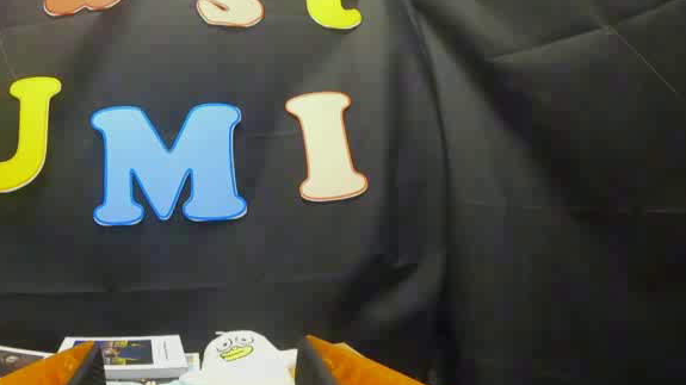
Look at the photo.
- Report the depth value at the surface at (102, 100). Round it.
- Depth: 79 centimeters.
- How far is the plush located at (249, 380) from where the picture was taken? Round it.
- About 51 centimeters from the camera.
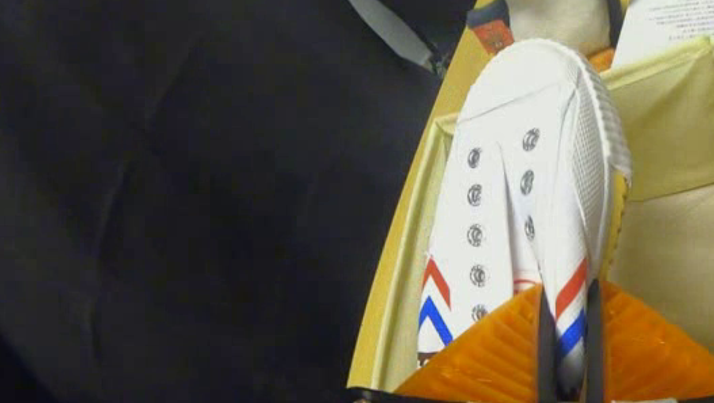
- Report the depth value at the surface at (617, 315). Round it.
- Depth: 11 centimeters.
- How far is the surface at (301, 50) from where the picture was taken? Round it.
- About 89 centimeters from the camera.
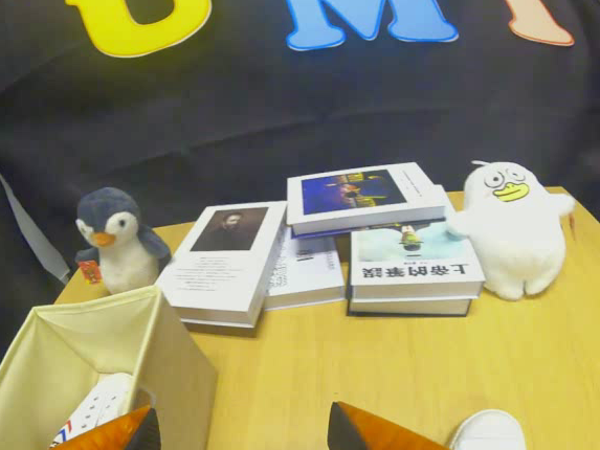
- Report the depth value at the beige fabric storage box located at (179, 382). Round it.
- Depth: 28 centimeters.
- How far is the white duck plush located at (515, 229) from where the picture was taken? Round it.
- About 38 centimeters from the camera.
